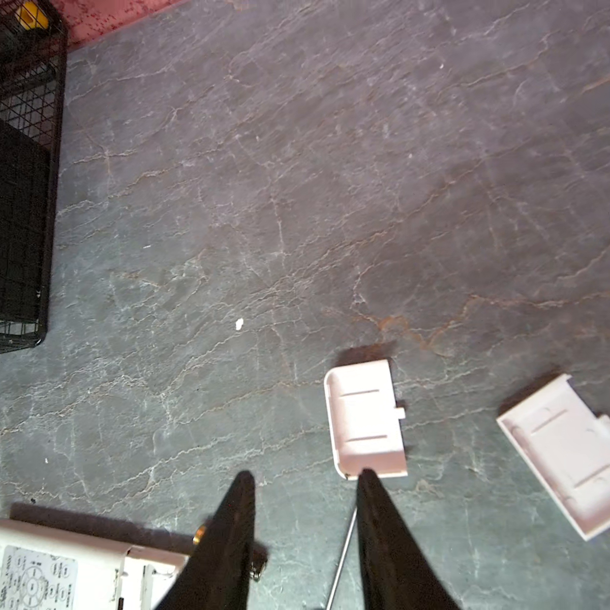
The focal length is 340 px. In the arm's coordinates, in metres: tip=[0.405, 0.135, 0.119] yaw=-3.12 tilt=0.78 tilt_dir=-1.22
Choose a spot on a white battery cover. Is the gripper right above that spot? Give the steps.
White battery cover: pixel (368, 416)
Going straight down, the gripper lands at: (352, 442)
Gap right in the picture ≈ 0.010 m
Gap up in the picture ≈ 0.013 m
Picture right, in the arm's axes = (cos(yaw), sin(yaw)) = (cos(-3.12), sin(-3.12)) = (-1.000, -0.022)
Picture up, in the arm's axes = (-sin(yaw), cos(yaw)) = (0.022, -1.000)
Move = gap right × picture right + gap up × picture up = 0.010 × (-1.000, -0.022) + 0.013 × (0.022, -1.000) = (-0.010, -0.013) m
Goal = tip + move = (0.405, 0.135) + (-0.010, -0.013) = (0.395, 0.122) m
Length of the move = √((-0.010)² + (-0.013)²) = 0.016 m
Lined up (within 0.02 m)? 0.016 < 0.02, so yes
